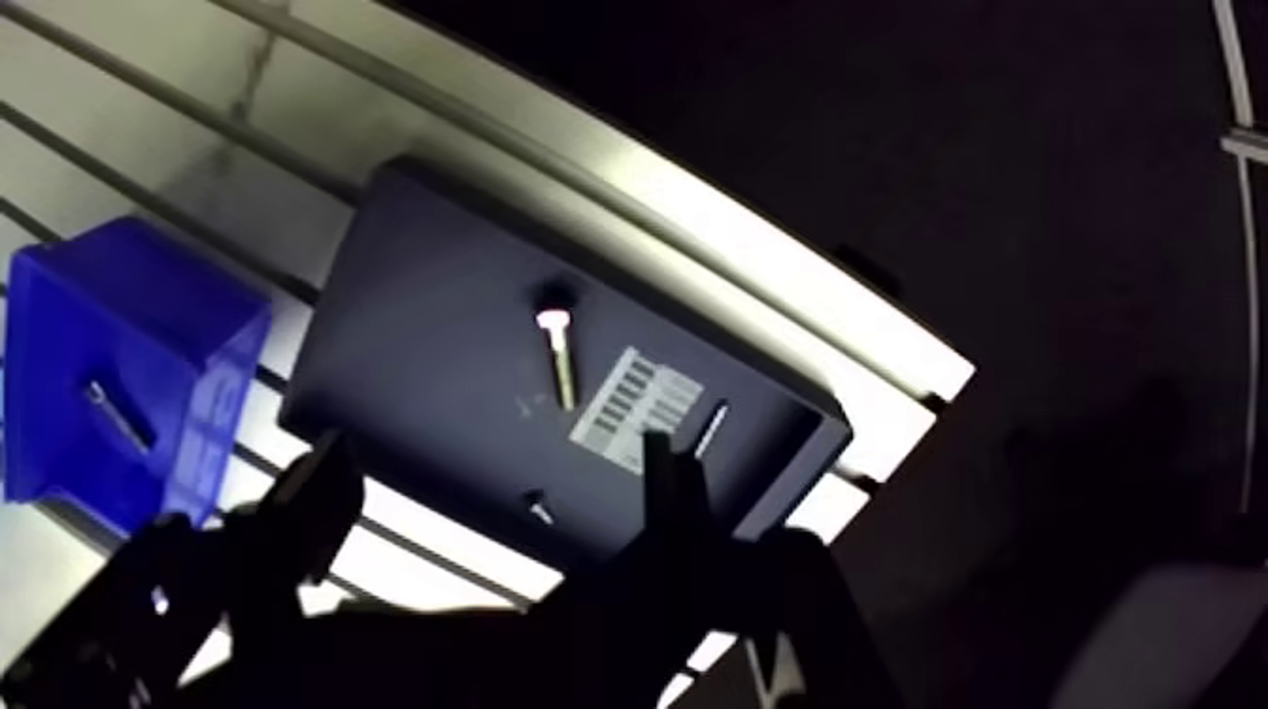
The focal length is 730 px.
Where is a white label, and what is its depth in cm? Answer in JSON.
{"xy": [644, 396], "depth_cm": 29.9}
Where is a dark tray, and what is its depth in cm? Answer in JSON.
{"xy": [425, 376], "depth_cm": 29.8}
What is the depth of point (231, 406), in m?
0.30
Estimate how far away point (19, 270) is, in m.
0.21
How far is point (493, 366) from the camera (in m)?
0.29
